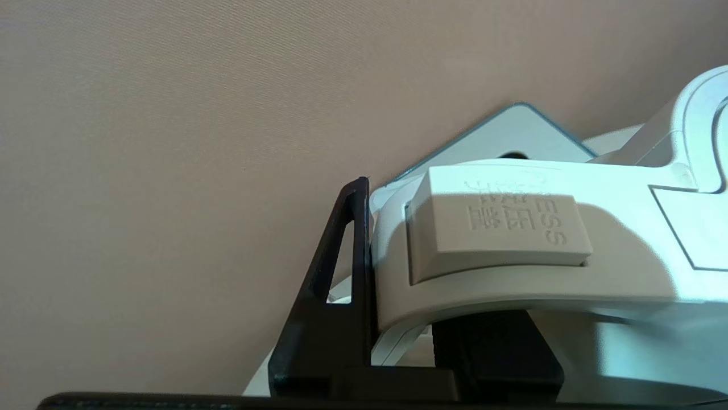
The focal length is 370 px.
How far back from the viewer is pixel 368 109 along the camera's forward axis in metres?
0.322

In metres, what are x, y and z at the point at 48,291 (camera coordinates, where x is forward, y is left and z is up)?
(0.322, 0.275, -0.069)

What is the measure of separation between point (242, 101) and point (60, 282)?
22.8 cm

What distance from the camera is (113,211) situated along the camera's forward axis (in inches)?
11.61

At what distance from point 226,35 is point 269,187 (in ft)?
0.437

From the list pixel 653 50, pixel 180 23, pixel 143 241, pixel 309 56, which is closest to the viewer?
pixel 180 23

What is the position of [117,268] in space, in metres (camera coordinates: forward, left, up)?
(0.334, 0.222, -0.051)

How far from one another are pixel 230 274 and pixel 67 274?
136mm

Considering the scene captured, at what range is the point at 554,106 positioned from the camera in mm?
408

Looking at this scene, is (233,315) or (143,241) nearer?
(143,241)

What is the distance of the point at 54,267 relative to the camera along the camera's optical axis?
1.013 feet

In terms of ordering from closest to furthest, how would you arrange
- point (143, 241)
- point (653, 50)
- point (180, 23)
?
point (180, 23) → point (143, 241) → point (653, 50)

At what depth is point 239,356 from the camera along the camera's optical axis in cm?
49.9

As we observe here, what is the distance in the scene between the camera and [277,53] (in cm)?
26.2

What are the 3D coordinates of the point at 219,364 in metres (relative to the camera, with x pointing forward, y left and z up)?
(0.494, 0.193, -0.203)

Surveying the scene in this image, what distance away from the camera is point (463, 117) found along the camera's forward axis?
0.369 metres

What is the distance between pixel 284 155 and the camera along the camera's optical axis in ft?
1.051

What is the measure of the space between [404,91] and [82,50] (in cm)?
22.7

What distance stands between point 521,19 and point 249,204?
0.288 m

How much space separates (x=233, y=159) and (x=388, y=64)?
0.483ft

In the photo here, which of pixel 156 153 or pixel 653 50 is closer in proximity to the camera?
pixel 156 153

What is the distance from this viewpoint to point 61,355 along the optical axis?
1.241 ft

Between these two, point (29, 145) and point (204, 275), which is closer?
point (29, 145)
